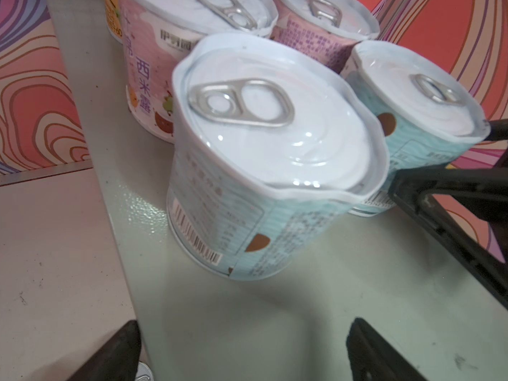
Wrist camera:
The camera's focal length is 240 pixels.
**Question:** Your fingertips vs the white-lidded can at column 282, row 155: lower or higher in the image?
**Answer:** The fingertips are lower in the image.

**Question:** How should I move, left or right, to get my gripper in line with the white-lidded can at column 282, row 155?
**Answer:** For alignment with the white-lidded can at column 282, row 155, the direction of travel is right.

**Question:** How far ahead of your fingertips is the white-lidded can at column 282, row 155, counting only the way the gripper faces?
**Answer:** Only counting the approach direction, the white-lidded can at column 282, row 155 is forward of the fingertip plane by 0.6 centimeters.

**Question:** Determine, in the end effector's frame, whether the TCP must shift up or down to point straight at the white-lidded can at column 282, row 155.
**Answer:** In the gripper's frame, the vertical direction toward the white-lidded can at column 282, row 155 is up.

